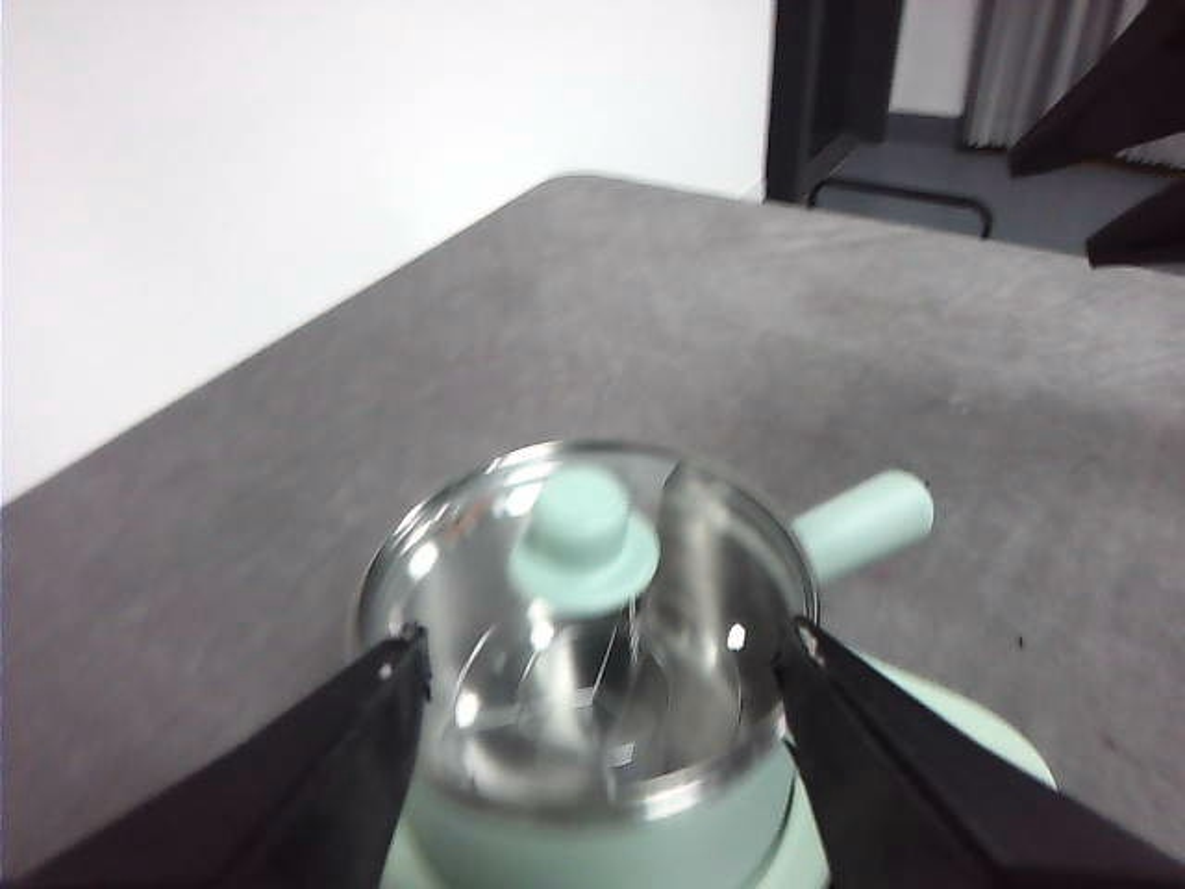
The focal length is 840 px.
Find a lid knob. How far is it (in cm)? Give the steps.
Position in the image: (586, 554)
Endpoints: (557, 611), (621, 484)
Apparent span = √((621 - 557)² + (611 - 484)²) = 142 px
Actual span ≈ 4.6 cm
Depth = focal length · actual span / apparent span = 840 · 4.6 / 142 = 27.2 cm
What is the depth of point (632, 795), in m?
0.233
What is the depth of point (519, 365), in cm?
67.4
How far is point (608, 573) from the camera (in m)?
0.270
